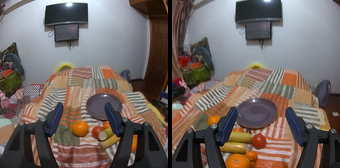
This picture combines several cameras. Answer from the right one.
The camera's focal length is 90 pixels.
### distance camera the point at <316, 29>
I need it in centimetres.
It's about 97.6 centimetres away.

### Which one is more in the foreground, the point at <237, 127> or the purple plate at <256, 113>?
The point at <237, 127> is nearer.

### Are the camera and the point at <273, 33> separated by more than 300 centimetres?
No.

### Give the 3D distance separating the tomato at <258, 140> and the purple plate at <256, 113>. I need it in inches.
I'd say 6.5 inches.

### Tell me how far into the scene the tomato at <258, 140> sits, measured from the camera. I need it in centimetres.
Estimated at 22.6 centimetres.

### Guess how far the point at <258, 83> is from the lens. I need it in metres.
The point at <258, 83> sits about 0.632 metres away.

